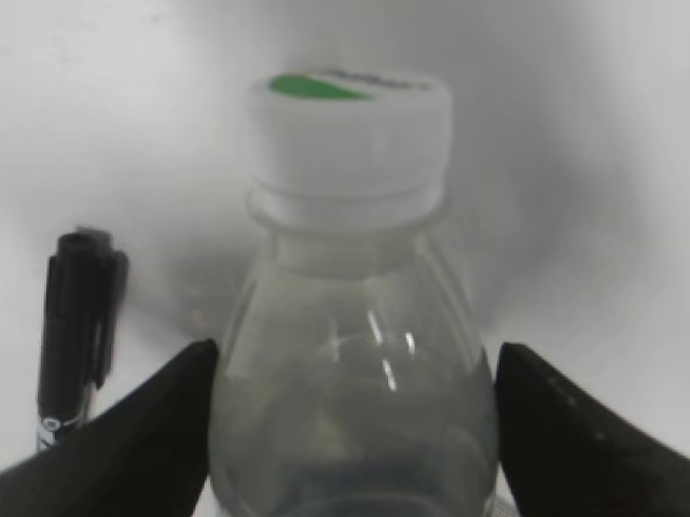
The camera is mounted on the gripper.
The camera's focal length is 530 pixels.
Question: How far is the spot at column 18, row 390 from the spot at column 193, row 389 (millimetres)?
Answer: 69

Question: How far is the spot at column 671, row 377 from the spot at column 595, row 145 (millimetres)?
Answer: 81

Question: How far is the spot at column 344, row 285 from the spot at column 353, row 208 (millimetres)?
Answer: 20

